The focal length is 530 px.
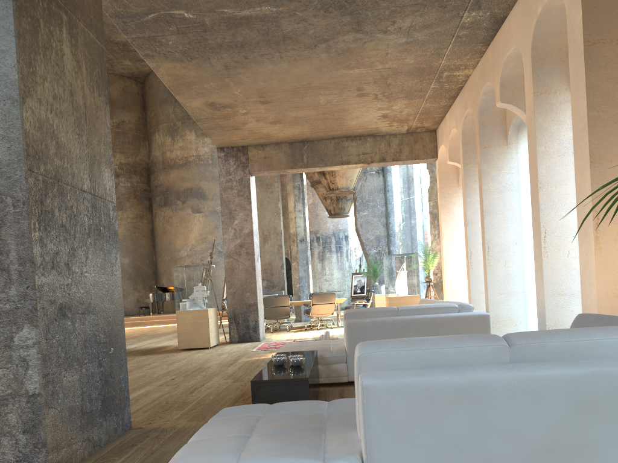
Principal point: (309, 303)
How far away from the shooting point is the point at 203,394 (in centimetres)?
505

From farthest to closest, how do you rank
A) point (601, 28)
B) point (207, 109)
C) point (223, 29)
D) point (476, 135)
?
1. point (207, 109)
2. point (476, 135)
3. point (223, 29)
4. point (601, 28)

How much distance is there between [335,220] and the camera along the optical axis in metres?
23.8

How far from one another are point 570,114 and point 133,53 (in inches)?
860

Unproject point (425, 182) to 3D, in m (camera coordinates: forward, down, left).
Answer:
(37.57, -8.57, -8.23)

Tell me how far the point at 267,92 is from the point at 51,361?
597cm

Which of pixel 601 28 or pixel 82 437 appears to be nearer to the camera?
pixel 82 437

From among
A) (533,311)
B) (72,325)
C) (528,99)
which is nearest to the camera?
(72,325)

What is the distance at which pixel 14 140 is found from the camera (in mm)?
2726

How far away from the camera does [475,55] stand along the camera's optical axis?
688 cm

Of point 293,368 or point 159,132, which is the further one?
point 159,132

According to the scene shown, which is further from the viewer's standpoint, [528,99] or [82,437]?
[528,99]

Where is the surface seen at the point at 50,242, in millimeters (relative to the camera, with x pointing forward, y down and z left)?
(2922, -334, 1421)

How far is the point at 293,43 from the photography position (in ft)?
20.5

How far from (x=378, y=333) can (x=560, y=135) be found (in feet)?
9.04

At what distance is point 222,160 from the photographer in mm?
10394

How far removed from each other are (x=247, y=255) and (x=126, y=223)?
16331mm

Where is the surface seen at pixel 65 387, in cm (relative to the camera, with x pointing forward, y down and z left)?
(298, 48, 137)

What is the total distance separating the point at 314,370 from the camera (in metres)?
4.10

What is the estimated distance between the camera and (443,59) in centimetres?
695

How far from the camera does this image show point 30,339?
2.75 m

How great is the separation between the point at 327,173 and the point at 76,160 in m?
11.8

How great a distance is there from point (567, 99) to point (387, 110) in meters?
3.90
